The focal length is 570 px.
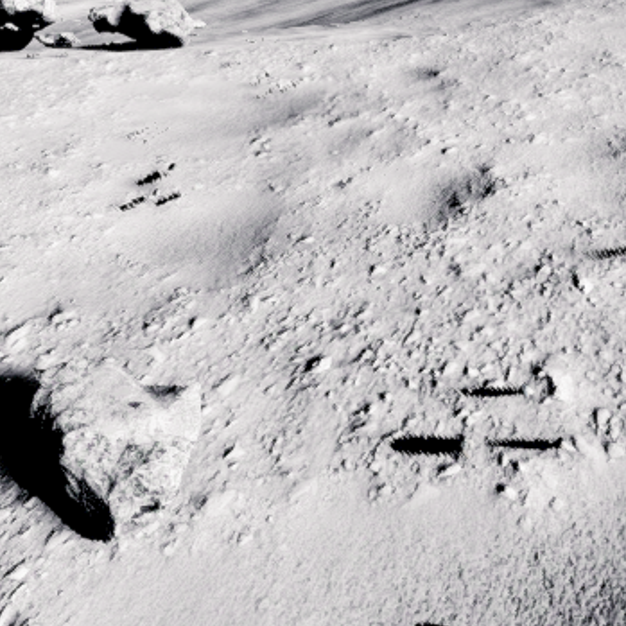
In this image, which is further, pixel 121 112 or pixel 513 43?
pixel 513 43

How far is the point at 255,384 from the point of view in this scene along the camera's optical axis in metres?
2.23

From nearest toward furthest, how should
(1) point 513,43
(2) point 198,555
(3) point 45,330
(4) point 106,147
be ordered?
(2) point 198,555 → (3) point 45,330 → (4) point 106,147 → (1) point 513,43

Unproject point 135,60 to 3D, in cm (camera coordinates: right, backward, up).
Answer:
(-157, -521, 229)

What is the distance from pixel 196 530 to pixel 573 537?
1.06 metres

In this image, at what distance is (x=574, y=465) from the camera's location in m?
1.63

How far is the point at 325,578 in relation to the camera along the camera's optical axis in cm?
158

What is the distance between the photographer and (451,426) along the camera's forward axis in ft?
6.08

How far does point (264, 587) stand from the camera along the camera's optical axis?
161 cm

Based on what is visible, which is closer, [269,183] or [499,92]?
[269,183]

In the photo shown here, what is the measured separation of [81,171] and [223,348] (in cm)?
209

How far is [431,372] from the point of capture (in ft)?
6.74

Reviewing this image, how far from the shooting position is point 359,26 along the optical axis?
8.02 m

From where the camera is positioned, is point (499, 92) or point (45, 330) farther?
point (499, 92)

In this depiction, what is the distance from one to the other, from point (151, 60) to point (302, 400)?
169 inches

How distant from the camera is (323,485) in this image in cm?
181

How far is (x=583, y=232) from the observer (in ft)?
8.18

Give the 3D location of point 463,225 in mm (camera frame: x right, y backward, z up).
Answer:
(757, -2768, 442)

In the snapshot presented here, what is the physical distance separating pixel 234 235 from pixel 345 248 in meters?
0.70

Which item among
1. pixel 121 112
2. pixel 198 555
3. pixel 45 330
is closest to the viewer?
pixel 198 555

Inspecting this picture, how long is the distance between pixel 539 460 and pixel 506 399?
252 mm

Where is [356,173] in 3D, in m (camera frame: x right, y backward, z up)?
(0.28, -3.51, 0.88)

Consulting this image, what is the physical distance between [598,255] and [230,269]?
174 centimetres
